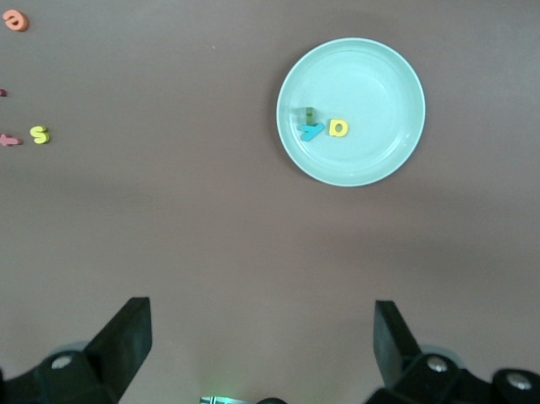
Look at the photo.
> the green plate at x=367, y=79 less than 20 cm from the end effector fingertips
no
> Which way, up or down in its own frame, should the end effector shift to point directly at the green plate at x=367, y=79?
up
